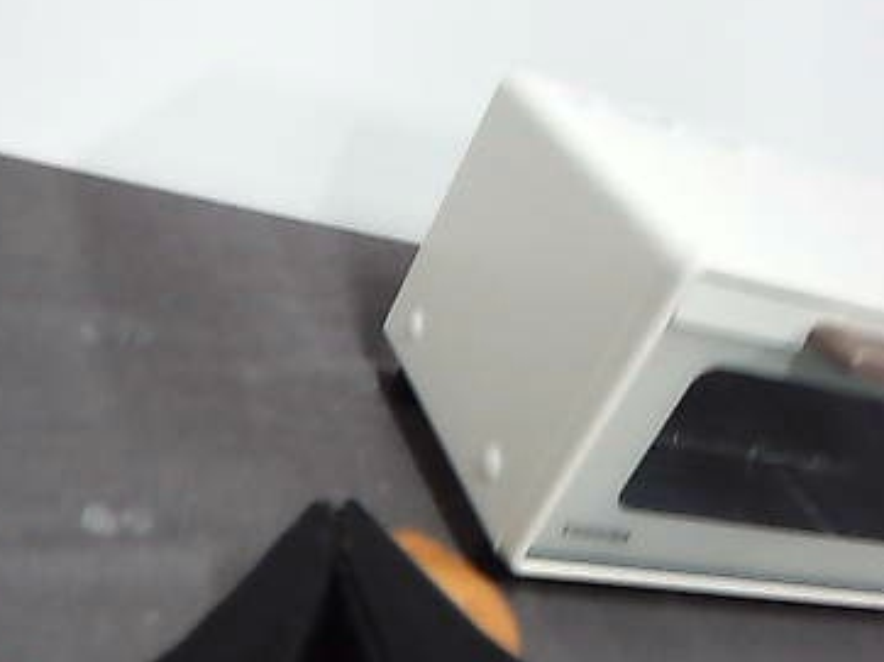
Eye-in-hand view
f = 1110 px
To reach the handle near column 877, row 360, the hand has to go right.
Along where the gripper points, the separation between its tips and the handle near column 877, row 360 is 33.9 centimeters.
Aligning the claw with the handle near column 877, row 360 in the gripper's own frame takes 23.4 centimeters right and 11.6 centimeters down.
